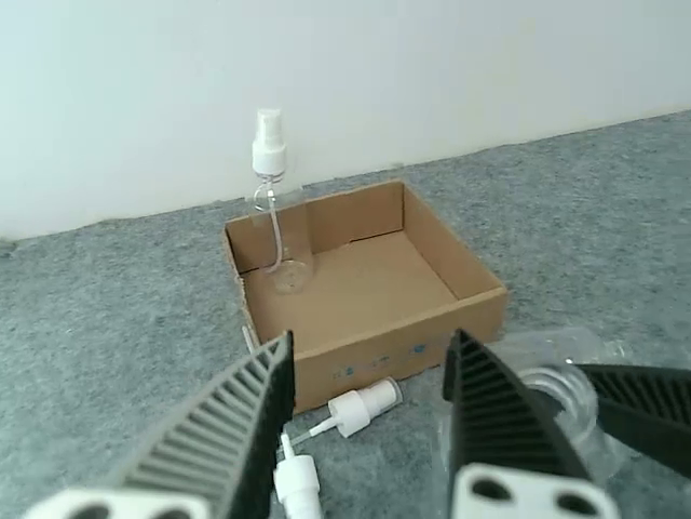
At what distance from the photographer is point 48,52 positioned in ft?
1.47

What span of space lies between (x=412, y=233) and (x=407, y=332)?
0.16 m

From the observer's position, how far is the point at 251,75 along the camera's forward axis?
0.51m

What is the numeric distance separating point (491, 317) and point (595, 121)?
0.42m

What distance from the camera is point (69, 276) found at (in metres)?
0.48

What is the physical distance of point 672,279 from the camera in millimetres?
435

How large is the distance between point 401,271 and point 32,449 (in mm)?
324

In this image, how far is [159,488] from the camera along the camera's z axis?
0.08m

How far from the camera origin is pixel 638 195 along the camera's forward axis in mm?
520

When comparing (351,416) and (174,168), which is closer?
(351,416)

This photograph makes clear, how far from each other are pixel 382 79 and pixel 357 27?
0.06 meters

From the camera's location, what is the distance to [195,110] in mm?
516

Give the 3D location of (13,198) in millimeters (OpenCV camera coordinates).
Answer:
(-360, -71, 531)

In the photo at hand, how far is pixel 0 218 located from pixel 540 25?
0.64m

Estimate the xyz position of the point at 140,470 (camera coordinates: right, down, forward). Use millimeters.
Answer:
(-33, 34, 80)

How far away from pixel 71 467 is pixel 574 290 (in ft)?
1.39

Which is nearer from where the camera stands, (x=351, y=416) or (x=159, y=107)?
(x=351, y=416)

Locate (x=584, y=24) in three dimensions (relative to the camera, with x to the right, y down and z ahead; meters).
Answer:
(0.271, -0.270, 0.552)

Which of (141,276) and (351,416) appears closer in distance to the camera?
(351,416)

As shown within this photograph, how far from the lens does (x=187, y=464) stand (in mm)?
82

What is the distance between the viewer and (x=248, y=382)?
4.00 inches
